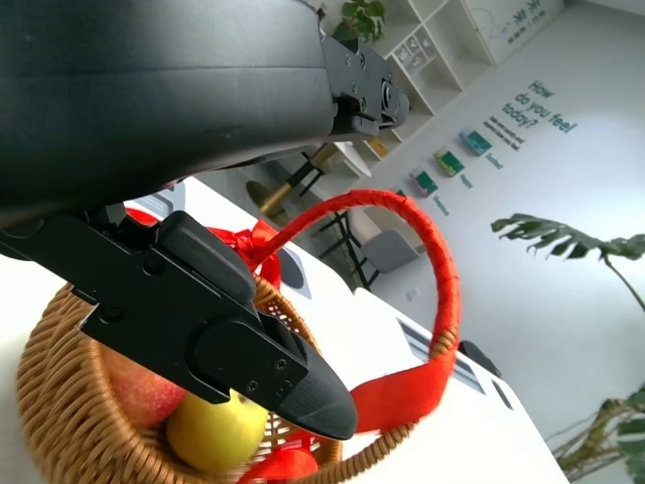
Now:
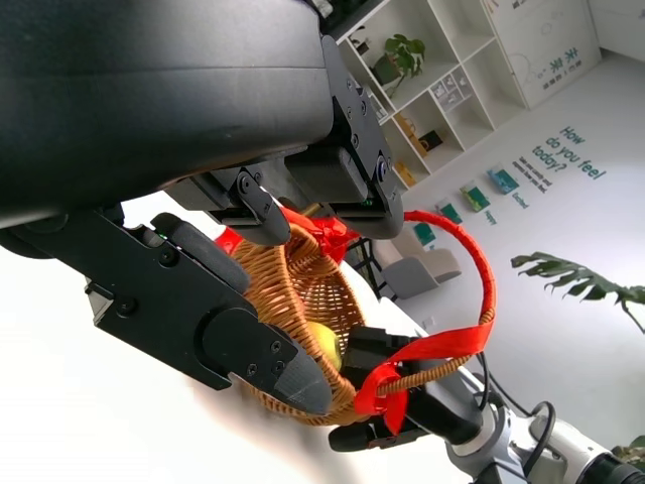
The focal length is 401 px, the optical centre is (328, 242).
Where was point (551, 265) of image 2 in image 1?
[532, 226]
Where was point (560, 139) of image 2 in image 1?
[529, 94]
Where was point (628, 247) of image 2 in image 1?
[604, 199]
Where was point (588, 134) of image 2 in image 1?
[556, 86]
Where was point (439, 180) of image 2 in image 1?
[411, 148]
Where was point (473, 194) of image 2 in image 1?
[446, 158]
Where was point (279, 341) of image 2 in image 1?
on the gripper
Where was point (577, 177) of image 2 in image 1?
[549, 133]
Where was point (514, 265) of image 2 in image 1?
[494, 229]
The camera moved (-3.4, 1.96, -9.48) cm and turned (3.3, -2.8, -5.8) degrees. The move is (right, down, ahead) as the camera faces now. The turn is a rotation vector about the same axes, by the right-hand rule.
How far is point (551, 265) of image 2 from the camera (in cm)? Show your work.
Match in image 1: (532, 226)
Lens distortion: small
Without the rotation = (532, 226) rotated by (-3.3, 2.8, 5.8) degrees = (557, 271)
Disparity in x = 557 - 551 = 6 px, too small to triangulate
Depth by eye ≈ 177.0 cm
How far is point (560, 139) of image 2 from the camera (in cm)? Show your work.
Match in image 1: (529, 94)
Lens distortion: small
Without the rotation = (529, 94) rotated by (-3.3, 2.8, 5.8) degrees = (563, 138)
Disparity in x = 563 - 560 = 3 px, too small to triangulate
Depth by eye ≈ 324.6 cm
